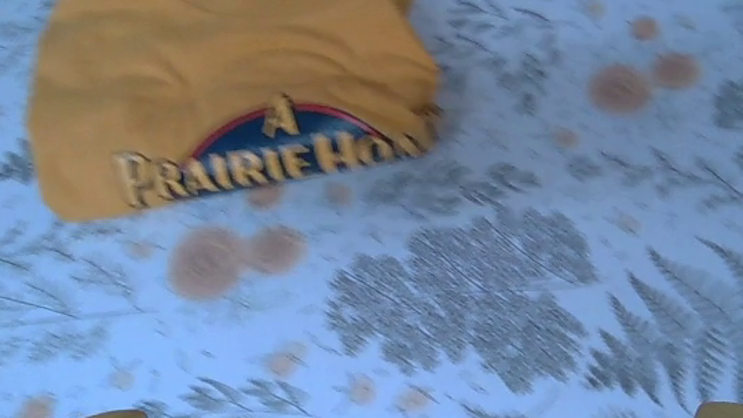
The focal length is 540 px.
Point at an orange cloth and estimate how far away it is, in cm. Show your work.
Position in the image: (209, 76)
Edges: (30, 101), (408, 26)
Size in the image = √((408 − 30)² + (101 − 26)²) = 385 px
Physical size ≈ 22.8 cm
Distance from the camera = focal length × physical size ÷ size in the image = 540 × 22.8 ÷ 385 = 32.0 cm
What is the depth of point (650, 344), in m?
0.290
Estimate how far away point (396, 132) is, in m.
0.285
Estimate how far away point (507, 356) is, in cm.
29.2
